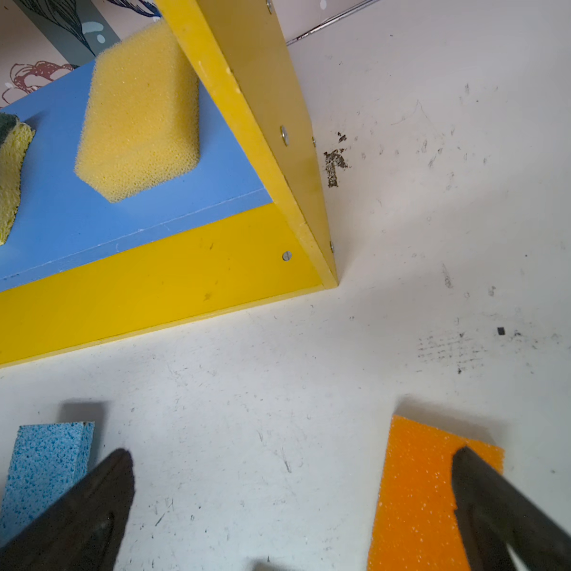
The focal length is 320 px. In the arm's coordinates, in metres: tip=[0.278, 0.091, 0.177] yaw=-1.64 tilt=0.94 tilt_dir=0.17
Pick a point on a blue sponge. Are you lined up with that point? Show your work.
Blue sponge: at (51, 453)
Where the gripper would land, going straight down: (365, 452)
Gap right in the picture ≈ -0.281 m
Gap up in the picture ≈ -0.003 m
Picture right, in the arm's axes = (cos(yaw), sin(yaw)) = (cos(-1.64), sin(-1.64)) = (-0.069, -0.998)
Picture up, in the arm's axes = (-sin(yaw), cos(yaw)) = (0.998, -0.069)
Move = gap right × picture right + gap up × picture up = -0.281 × (-0.069, -0.998) + (-0.003) × (0.998, -0.069) = (0.016, 0.281) m
Goal = tip + move = (0.278, 0.091) + (0.016, 0.281) = (0.294, 0.372) m
Distance to move = √(0.016² + 0.281²) = 0.281 m
Lined up (within 0.02 m)? 0.281 ≥ 0.02, so no
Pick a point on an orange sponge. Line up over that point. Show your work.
Orange sponge: at (416, 540)
Where the gripper would land, going straight down: (365, 452)
Gap right in the picture ≈ 0.029 m
Gap up in the picture ≈ -0.044 m
Picture right, in the arm's axes = (cos(yaw), sin(yaw)) = (cos(-1.64), sin(-1.64)) = (-0.069, -0.998)
Picture up, in the arm's axes = (-sin(yaw), cos(yaw)) = (0.998, -0.069)
Move = gap right × picture right + gap up × picture up = 0.029 × (-0.069, -0.998) + (-0.044) × (0.998, -0.069) = (-0.046, -0.026) m
Goal = tip + move = (0.278, 0.091) + (-0.046, -0.026) = (0.232, 0.065) m
Distance to move = √((-0.046)² + (-0.026)²) = 0.053 m
Lined up to begin with (within 0.02 m)? 0.053 ≥ 0.02, so no
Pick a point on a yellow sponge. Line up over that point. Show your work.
Yellow sponge: at (140, 132)
Where the gripper would land, going straight down: (365, 452)
Gap right in the picture ≈ -0.090 m
Gap up in the picture ≈ 0.153 m
Picture right, in the arm's axes = (cos(yaw), sin(yaw)) = (cos(-1.64), sin(-1.64)) = (-0.069, -0.998)
Picture up, in the arm's axes = (-sin(yaw), cos(yaw)) = (0.998, -0.069)
Move = gap right × picture right + gap up × picture up = -0.090 × (-0.069, -0.998) + 0.153 × (0.998, -0.069) = (0.159, 0.079) m
Goal = tip + move = (0.278, 0.091) + (0.159, 0.079) = (0.437, 0.170) m
Distance to move = √(0.159² + 0.079²) = 0.178 m
Lined up to begin with (within 0.02 m)? 0.178 ≥ 0.02, so no
